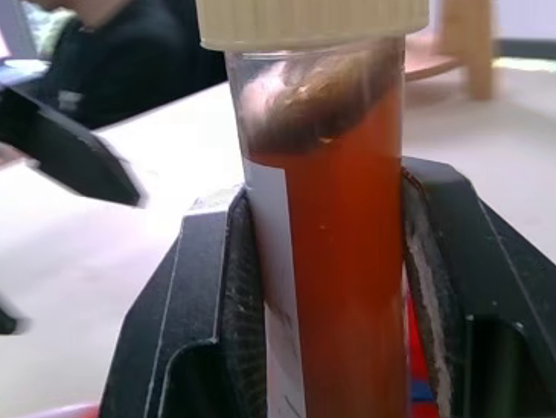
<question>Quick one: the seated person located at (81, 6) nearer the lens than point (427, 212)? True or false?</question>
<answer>false</answer>
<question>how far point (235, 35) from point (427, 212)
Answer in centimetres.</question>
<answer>3.4 centimetres</answer>
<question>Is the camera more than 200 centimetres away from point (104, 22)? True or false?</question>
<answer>false</answer>
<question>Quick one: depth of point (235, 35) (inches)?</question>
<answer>3.1 inches</answer>
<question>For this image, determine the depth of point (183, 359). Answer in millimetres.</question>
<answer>66 millimetres</answer>
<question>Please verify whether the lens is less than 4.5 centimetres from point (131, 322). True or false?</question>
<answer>false</answer>
